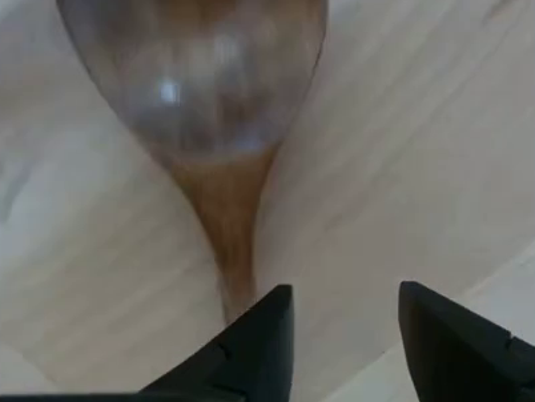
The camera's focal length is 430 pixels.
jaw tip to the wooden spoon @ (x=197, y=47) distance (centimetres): 6.9
